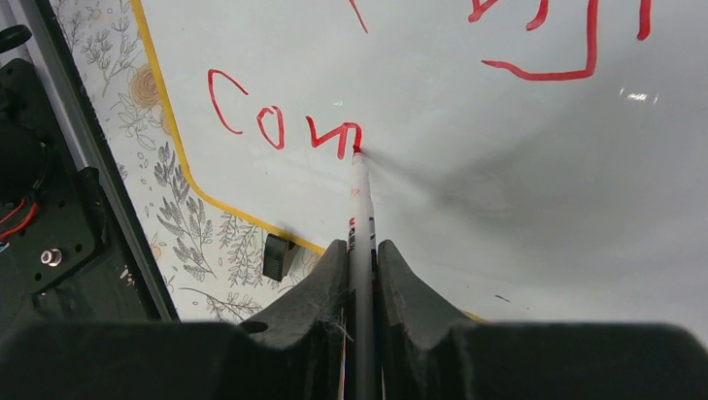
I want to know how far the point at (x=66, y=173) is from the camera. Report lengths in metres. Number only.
0.333
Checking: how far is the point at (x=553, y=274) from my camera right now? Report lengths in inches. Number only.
7.2
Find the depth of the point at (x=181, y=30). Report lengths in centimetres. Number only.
19.3
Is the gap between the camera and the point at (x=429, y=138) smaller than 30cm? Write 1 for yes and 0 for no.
1
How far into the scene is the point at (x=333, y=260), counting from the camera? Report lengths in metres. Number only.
0.121
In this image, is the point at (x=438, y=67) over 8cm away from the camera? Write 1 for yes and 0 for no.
1
